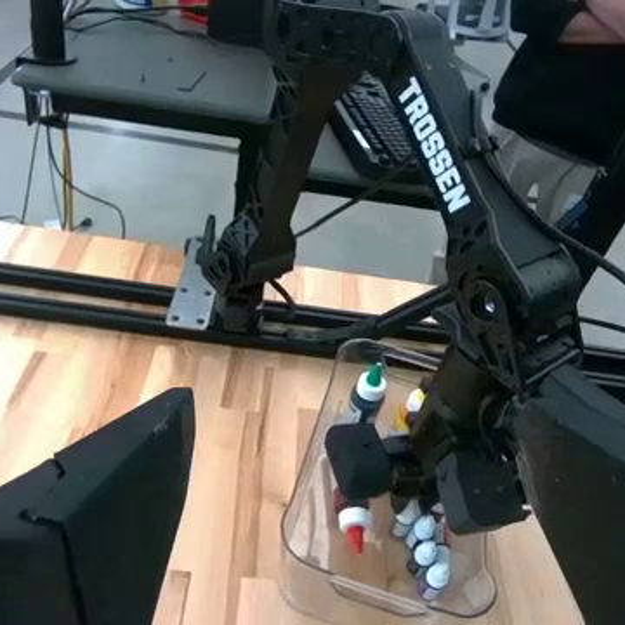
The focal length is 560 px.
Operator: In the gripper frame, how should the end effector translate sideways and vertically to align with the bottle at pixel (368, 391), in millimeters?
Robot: 44 mm right / 196 mm down.
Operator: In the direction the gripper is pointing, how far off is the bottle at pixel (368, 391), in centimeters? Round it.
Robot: 39 cm.
